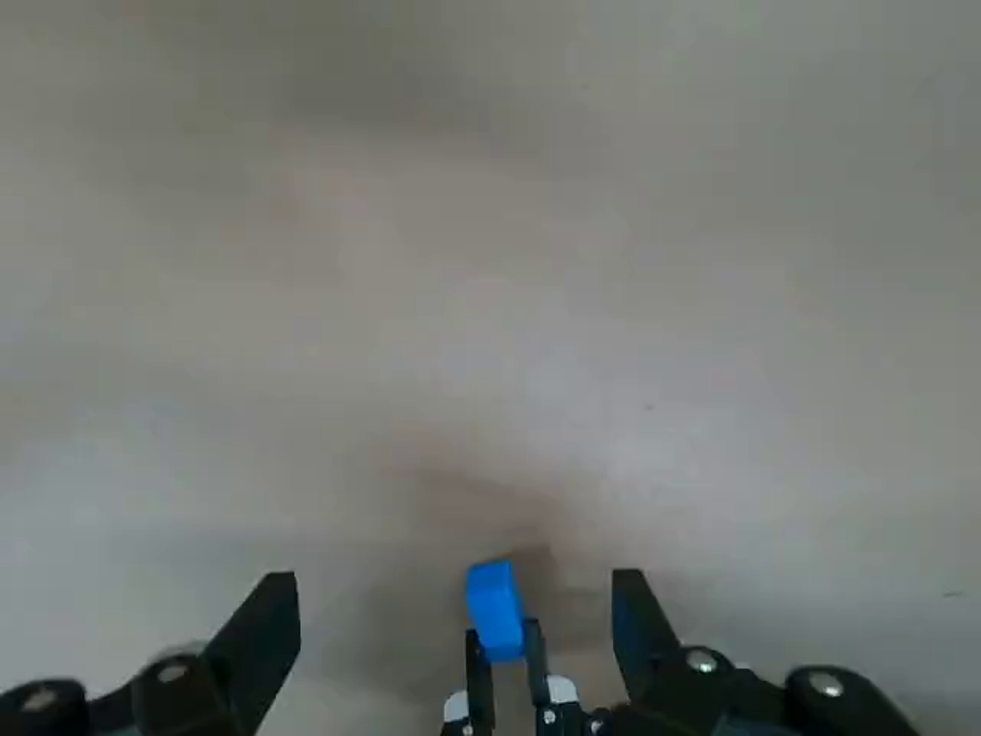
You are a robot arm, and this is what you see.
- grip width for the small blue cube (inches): 0.9
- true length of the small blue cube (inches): 1.6
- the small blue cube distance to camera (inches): 9.7
